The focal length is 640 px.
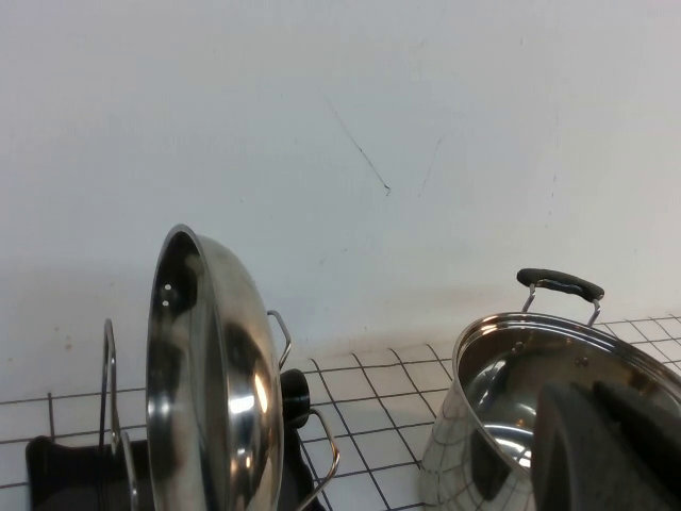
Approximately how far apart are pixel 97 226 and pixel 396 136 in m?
0.248

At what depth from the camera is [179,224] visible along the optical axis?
503 millimetres

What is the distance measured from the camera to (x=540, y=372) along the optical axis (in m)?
0.583

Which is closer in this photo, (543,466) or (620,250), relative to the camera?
(543,466)

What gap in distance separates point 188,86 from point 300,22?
89 mm

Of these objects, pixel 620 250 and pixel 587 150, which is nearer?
pixel 587 150

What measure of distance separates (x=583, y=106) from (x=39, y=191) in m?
0.472

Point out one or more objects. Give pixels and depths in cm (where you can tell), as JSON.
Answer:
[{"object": "pot lid", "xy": [202, 393]}, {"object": "rack", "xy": [63, 468], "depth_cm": 48.2}]

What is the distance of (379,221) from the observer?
58.8cm

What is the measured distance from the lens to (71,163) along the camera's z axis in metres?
0.440

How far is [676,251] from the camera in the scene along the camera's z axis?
2.672 feet

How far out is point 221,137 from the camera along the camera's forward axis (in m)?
0.475

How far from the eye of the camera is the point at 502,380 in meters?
0.579

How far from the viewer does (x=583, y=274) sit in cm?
76.2

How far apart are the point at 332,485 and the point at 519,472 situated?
175 millimetres

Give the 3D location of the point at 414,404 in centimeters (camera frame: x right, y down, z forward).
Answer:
(7.6, 13.7, 63.0)

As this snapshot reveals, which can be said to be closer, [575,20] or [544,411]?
[544,411]

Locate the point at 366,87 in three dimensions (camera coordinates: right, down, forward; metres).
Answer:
(0.023, -0.138, 0.501)
